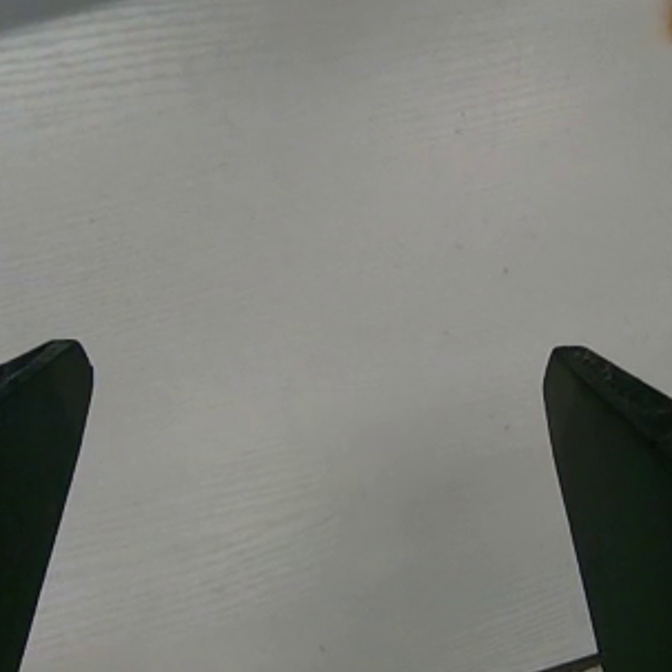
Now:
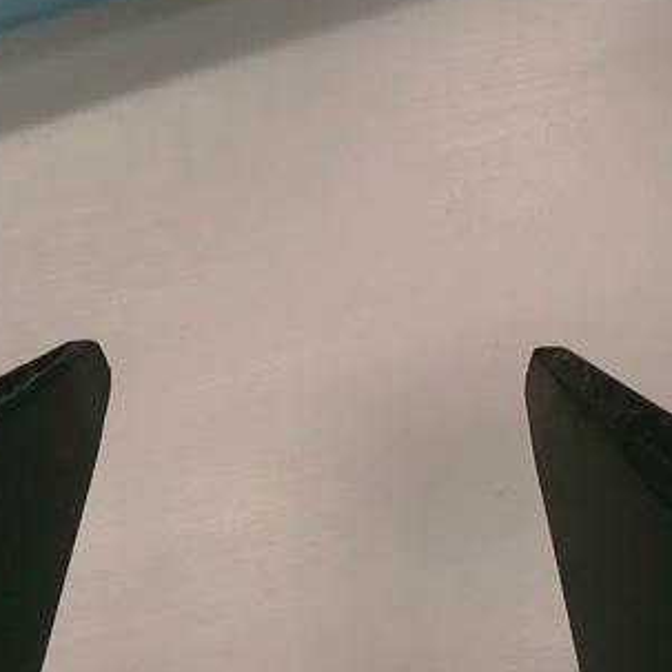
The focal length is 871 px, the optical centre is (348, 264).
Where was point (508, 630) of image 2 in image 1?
[512, 576]
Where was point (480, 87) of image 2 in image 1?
[491, 6]
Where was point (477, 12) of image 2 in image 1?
out of view
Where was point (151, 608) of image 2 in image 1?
[139, 541]
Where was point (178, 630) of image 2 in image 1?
[166, 566]
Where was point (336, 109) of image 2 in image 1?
[343, 22]
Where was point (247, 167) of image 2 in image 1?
[251, 78]
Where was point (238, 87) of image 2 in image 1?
out of view
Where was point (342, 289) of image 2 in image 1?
[346, 208]
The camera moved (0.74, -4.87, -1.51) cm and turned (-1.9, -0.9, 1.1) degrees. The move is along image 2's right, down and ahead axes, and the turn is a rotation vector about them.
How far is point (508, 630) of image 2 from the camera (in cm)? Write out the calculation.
Same point in image 1: (512, 576)
Lens distortion: small
Corrected for the turn = (512, 576) rotated by (1.9, 0.9, -1.1) degrees = (530, 541)
Disparity in y = 541 - 630 = -89 px
Pixels from centre = 541 - 264 = 277 px
Depth = (focal length * move down - pixels from centre * move ahead) / disparity = (871 * (-4.87) - 277 * (-1.51)) / (-89) = (-4241.77 - (-418.27)) / (-89) = -3823.5 / (-89) = 43.0 cm
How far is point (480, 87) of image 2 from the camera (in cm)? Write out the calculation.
Same point in image 1: (491, 6)
Lens distortion: small
Corrected for the turn = (491, 6) rotated by (1.9, 0.9, -1.1) degrees = (501, -29)
Disparity in y = -29 - 87 = -116 px
Pixels from centre = -29 - 264 = -293 px
Depth = (focal length * move down - pixels from centre * move ahead) / disparity = (871 * (-4.87) - (-293) * (-1.51)) / (-116) = (-4241.77 - 442.43) / (-116) = -4684.2 / (-116) = 40.4 cm
